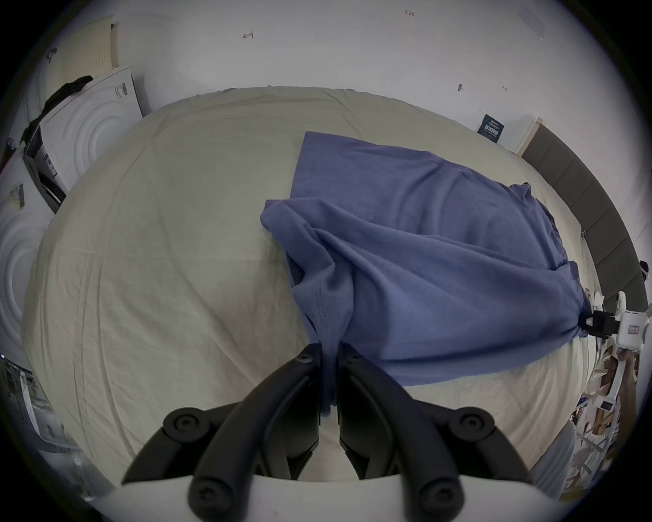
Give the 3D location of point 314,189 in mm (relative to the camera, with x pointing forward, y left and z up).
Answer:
(206, 13, 81)

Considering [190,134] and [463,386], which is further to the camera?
[190,134]

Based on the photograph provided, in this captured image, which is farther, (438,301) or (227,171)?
(227,171)

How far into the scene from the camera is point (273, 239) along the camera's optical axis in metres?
0.166

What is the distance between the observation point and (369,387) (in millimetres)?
64

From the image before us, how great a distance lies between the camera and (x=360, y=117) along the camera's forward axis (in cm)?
35.1

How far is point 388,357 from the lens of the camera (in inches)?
5.56

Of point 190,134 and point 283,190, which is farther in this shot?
point 190,134

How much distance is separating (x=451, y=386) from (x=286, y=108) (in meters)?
0.560

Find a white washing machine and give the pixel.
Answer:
(88, 131)

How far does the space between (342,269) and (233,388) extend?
0.415ft

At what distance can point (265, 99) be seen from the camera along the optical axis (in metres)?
0.390

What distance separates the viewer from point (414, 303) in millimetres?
158

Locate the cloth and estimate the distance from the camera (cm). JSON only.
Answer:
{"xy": [406, 254], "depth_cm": 17.8}

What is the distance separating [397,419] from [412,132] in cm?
48.6

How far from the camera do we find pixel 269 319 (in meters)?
0.135

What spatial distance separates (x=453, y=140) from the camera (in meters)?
0.391

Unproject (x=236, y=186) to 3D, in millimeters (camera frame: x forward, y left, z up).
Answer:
(195, 102, 87)

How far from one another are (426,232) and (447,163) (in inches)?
8.03
